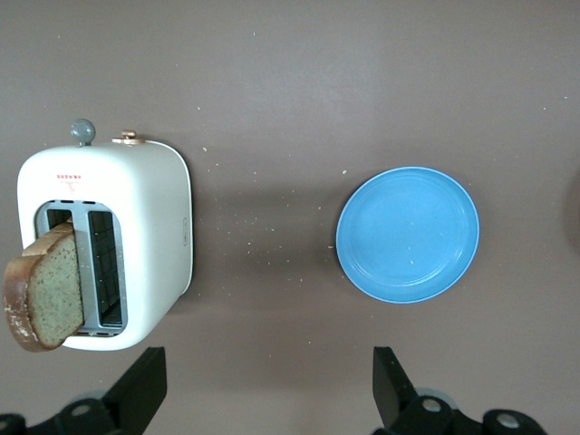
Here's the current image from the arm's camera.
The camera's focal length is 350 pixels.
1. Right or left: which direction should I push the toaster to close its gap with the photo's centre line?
right
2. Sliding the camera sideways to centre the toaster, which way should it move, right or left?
left
